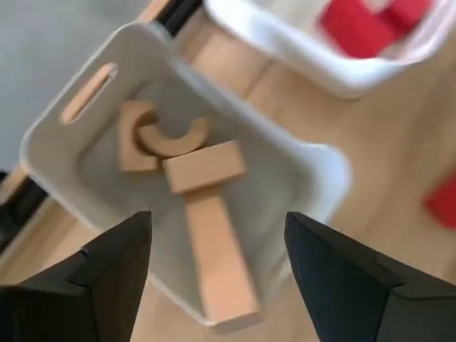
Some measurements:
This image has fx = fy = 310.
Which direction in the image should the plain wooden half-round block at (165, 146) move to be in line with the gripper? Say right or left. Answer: Right.
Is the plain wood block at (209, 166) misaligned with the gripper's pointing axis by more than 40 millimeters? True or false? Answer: False.
